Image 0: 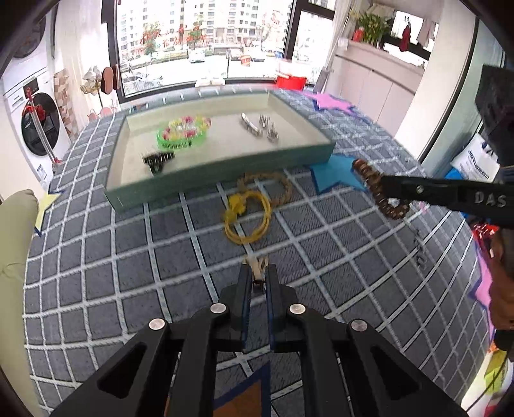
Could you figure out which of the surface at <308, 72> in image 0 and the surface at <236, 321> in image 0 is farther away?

The surface at <308, 72> in image 0

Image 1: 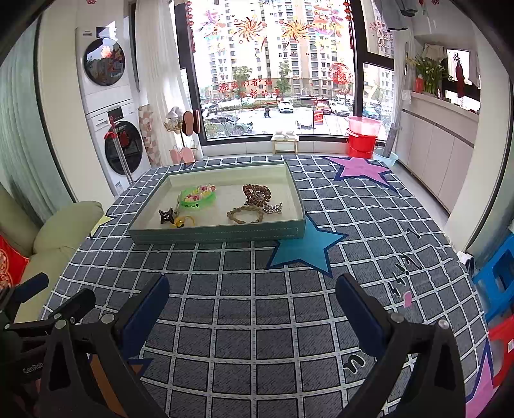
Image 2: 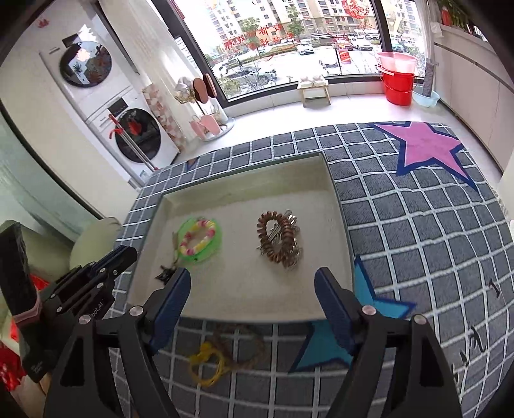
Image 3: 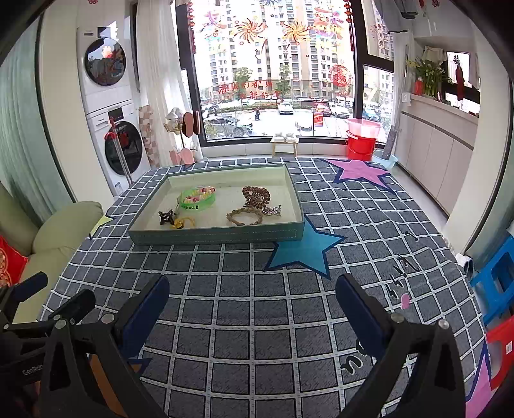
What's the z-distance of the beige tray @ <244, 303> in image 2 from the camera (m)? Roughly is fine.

0.2 m

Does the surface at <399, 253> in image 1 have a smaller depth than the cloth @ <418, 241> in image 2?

Nope

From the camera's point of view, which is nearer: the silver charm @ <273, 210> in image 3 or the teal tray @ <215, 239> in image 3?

The teal tray

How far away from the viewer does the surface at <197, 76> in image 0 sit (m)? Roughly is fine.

1.5 m

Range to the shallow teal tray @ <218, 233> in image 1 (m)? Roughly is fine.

0.3 m

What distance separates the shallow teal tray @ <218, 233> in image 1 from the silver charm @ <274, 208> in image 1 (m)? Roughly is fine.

0.1 m

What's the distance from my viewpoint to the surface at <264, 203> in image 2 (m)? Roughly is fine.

0.3 m

